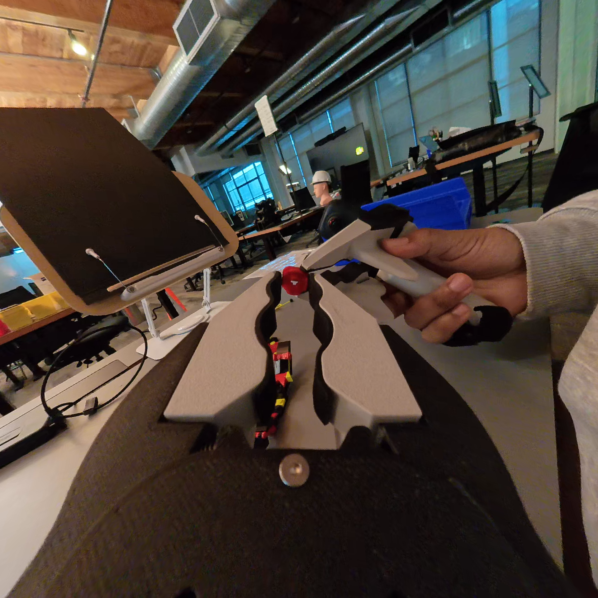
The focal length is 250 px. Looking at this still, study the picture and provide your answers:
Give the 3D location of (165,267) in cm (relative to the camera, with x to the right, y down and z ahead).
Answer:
(-24.9, -5.9, 46.8)

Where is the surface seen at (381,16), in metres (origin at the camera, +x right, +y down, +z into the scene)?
(1.274, -4.389, 3.896)

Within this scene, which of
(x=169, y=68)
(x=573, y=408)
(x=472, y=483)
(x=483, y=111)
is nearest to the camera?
(x=472, y=483)

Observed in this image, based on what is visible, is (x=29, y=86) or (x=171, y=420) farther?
(x=29, y=86)

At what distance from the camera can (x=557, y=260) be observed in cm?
19.3

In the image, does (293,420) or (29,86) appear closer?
(293,420)

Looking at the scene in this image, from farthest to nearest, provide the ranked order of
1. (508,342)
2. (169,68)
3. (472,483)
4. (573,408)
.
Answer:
(169,68) > (508,342) > (573,408) > (472,483)

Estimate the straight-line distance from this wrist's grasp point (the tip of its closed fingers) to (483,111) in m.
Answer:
7.11

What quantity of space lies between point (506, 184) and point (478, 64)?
3.07 meters

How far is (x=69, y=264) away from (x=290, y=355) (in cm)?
38.0

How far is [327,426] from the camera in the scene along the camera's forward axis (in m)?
0.22

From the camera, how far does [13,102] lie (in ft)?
11.22

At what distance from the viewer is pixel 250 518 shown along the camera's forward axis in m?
0.04

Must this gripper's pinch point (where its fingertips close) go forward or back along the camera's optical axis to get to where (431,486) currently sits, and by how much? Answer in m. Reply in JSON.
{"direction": "back", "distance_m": 0.105}

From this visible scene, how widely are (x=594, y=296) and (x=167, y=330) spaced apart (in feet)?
2.27

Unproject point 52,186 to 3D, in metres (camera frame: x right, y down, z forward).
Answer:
(-0.422, -0.193, 0.430)

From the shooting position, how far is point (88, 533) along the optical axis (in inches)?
1.71

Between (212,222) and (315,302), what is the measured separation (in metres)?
0.52

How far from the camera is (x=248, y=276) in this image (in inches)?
34.06

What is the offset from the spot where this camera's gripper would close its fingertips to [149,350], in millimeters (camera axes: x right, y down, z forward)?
(-318, 123, 381)

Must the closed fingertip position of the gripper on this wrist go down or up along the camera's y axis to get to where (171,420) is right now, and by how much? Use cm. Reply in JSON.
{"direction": "down", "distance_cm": 4.5}

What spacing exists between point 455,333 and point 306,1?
16.987 ft

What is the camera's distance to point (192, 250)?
51.2cm

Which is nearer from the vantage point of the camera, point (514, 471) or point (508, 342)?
point (514, 471)

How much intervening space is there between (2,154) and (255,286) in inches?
24.01

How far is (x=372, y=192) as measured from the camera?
434.6cm

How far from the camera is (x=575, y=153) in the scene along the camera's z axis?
1.65 m
